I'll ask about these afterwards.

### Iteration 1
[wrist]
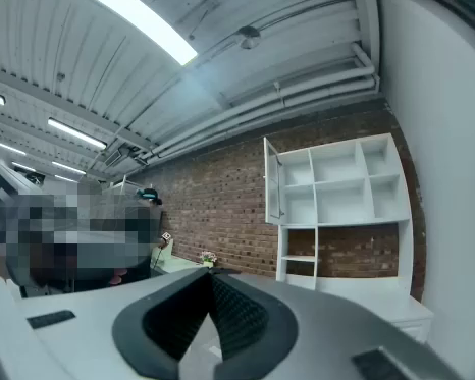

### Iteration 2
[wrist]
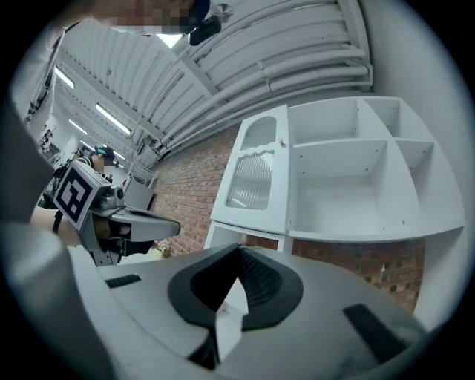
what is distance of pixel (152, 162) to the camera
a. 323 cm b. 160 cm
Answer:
a.
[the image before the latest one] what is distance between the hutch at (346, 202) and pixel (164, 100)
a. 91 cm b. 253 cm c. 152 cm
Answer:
b.
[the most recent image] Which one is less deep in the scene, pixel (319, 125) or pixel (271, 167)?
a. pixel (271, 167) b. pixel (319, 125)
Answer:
a.
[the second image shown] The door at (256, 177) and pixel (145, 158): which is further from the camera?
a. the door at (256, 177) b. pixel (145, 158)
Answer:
b.
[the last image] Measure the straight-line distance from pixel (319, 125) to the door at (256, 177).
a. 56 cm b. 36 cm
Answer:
a.
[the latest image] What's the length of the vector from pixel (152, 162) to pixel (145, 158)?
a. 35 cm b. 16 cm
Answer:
a.
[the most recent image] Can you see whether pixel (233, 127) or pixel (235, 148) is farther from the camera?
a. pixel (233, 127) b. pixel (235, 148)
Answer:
a.
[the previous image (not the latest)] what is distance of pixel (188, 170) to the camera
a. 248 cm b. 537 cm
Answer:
a.
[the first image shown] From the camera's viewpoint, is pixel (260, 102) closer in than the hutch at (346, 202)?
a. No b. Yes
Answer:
a.
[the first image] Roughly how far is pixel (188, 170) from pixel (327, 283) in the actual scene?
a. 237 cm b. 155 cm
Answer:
a.
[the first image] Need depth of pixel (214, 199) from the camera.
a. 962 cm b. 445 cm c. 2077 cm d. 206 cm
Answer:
d.
